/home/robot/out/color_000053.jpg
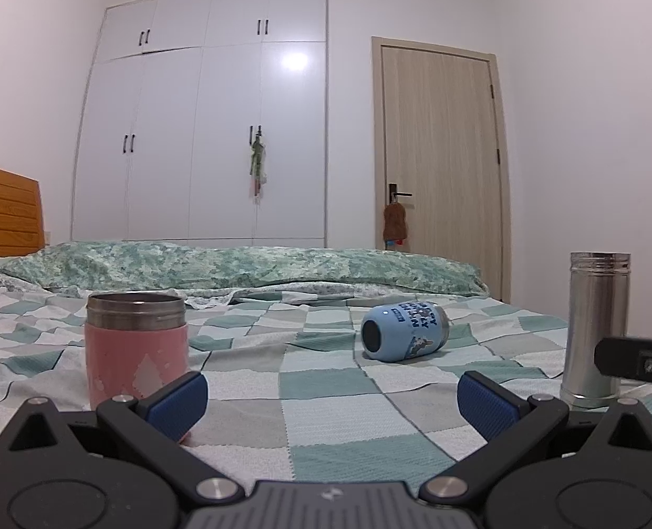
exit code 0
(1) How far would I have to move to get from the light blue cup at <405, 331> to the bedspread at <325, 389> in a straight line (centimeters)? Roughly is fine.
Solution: The segment joining the light blue cup at <405, 331> and the bedspread at <325, 389> has a length of 17 centimetres.
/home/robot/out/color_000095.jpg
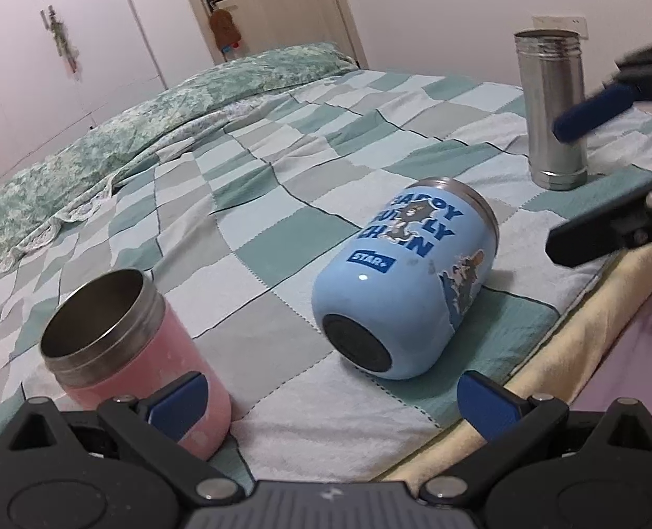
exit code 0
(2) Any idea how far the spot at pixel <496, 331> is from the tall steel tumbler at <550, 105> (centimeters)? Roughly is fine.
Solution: As the crow flies, the spot at pixel <496, 331> to the tall steel tumbler at <550, 105> is 21 centimetres.
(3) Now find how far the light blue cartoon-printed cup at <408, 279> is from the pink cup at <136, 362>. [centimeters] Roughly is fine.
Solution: The pink cup at <136, 362> and the light blue cartoon-printed cup at <408, 279> are 14 centimetres apart.
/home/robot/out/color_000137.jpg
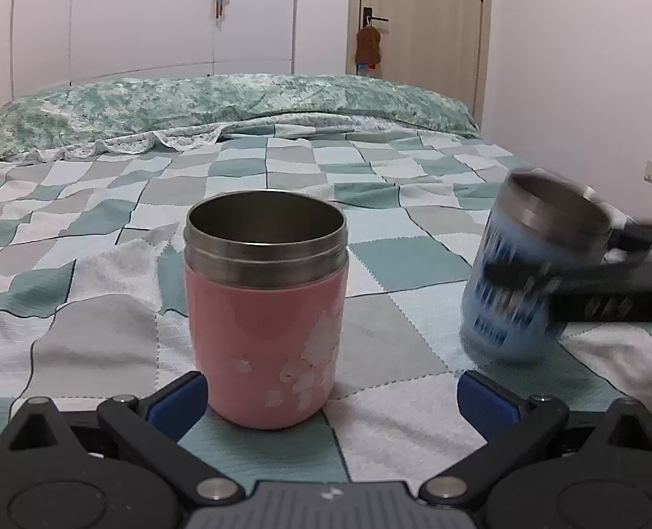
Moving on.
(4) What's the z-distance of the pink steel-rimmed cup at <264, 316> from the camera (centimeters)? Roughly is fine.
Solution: In camera coordinates, the pink steel-rimmed cup at <264, 316> has a depth of 16 centimetres.
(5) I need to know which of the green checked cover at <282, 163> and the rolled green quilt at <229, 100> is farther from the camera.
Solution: Given the green checked cover at <282, 163> and the rolled green quilt at <229, 100>, the farther one from the lens is the rolled green quilt.
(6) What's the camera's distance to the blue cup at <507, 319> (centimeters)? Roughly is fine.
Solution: The z-distance from the camera to the blue cup at <507, 319> is 21 centimetres.
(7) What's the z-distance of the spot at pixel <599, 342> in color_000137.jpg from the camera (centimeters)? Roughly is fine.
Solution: The estimated depth of the spot at pixel <599, 342> in color_000137.jpg from the camera is 26 centimetres.
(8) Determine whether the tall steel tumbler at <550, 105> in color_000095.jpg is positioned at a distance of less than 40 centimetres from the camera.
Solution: Yes.
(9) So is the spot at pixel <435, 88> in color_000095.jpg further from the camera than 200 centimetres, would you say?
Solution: No.
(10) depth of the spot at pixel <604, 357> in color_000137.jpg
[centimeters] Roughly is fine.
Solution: The range from the camera to the spot at pixel <604, 357> in color_000137.jpg is 24 centimetres.
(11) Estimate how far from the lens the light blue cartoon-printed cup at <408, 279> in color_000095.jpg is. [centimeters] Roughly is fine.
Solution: The light blue cartoon-printed cup at <408, 279> in color_000095.jpg has a depth from the camera of 19 centimetres.
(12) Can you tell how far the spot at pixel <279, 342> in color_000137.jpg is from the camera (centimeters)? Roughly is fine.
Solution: The depth of the spot at pixel <279, 342> in color_000137.jpg is 17 centimetres.
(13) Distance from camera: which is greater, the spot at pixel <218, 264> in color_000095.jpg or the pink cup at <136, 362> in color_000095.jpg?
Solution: Looking at the spot at pixel <218, 264> in color_000095.jpg and the pink cup at <136, 362> in color_000095.jpg, the one further back is the spot at pixel <218, 264> in color_000095.jpg.
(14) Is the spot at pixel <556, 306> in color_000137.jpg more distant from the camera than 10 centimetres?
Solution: Yes.
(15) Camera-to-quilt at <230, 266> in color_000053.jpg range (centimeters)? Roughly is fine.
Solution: The z-distance from the camera to the quilt at <230, 266> in color_000053.jpg is 119 centimetres.
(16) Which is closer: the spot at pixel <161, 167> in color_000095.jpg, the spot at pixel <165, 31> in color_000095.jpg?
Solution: Between the spot at pixel <161, 167> in color_000095.jpg and the spot at pixel <165, 31> in color_000095.jpg, the one more in the foreground is the spot at pixel <161, 167> in color_000095.jpg.
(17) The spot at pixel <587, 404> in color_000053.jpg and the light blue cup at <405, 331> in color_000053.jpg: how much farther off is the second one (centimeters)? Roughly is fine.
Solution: Taking the spot at pixel <587, 404> in color_000053.jpg as the reference, the light blue cup at <405, 331> in color_000053.jpg is farther away by 24 centimetres.
